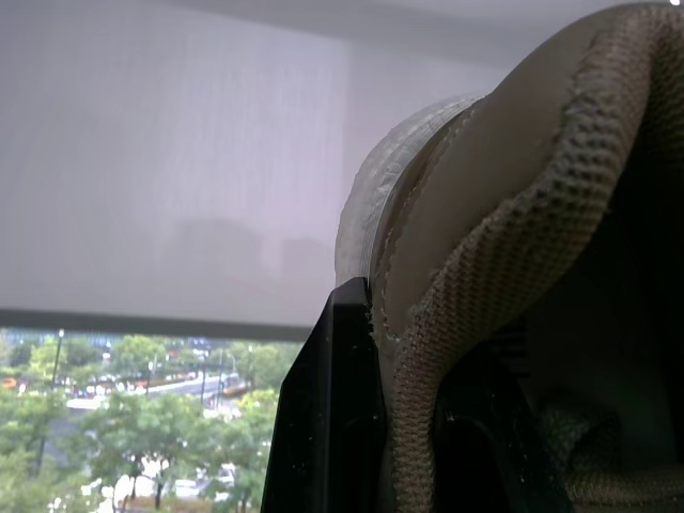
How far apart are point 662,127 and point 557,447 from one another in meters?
0.06

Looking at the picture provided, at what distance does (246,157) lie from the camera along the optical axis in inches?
34.17

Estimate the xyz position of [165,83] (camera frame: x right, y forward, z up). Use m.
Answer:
(-0.364, 0.844, 0.351)

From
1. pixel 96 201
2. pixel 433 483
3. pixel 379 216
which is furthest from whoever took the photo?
pixel 96 201

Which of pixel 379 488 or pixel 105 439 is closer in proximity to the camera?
pixel 379 488

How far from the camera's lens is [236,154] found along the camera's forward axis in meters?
0.86

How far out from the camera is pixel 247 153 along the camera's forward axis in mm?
869

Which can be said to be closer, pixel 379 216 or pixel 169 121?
pixel 379 216

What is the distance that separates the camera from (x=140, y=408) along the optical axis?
81.4 centimetres

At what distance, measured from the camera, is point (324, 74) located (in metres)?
0.92

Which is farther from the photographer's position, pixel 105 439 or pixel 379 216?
pixel 105 439

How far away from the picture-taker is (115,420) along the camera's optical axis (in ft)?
2.65

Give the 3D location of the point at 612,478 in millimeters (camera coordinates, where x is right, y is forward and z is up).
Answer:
(53, 83, -44)

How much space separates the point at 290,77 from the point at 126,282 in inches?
21.08

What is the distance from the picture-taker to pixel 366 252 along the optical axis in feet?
0.33

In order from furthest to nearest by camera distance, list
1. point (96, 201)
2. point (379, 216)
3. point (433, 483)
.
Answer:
point (96, 201)
point (379, 216)
point (433, 483)

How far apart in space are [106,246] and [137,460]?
421 millimetres

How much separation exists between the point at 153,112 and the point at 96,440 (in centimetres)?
65.0

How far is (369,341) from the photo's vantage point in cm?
6.9

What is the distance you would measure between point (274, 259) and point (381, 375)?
2.650 ft

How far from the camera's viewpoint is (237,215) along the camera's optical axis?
84.8cm

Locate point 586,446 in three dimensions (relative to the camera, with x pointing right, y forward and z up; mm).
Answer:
(50, 87, -39)
